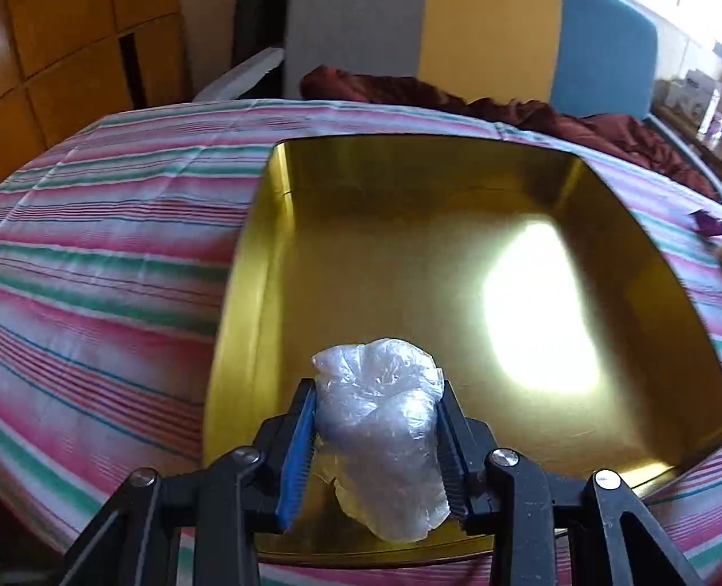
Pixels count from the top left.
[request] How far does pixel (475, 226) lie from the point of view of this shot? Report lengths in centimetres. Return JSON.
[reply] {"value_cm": 27.2}
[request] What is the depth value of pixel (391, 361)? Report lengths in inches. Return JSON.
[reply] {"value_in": 4.7}
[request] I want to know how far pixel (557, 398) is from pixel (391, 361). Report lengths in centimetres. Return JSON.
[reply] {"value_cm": 12.7}
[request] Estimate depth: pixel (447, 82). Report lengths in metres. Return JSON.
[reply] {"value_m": 0.812}
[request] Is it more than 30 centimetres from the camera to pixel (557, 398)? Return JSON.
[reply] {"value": false}
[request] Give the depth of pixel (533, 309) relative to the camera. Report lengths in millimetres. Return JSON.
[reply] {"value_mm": 220}
